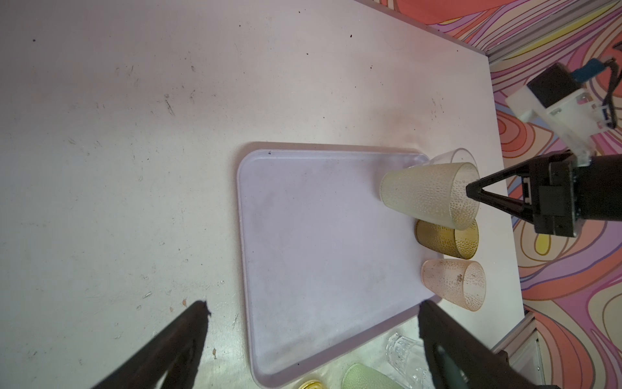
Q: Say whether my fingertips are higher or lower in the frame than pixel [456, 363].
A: Higher.
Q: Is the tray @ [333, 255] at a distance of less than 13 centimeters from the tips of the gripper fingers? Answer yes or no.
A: No.
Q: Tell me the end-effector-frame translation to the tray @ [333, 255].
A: Right 3.3 centimeters, down 13.5 centimeters and forward 18.2 centimeters.
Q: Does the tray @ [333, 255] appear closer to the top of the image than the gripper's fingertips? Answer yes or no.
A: Yes.
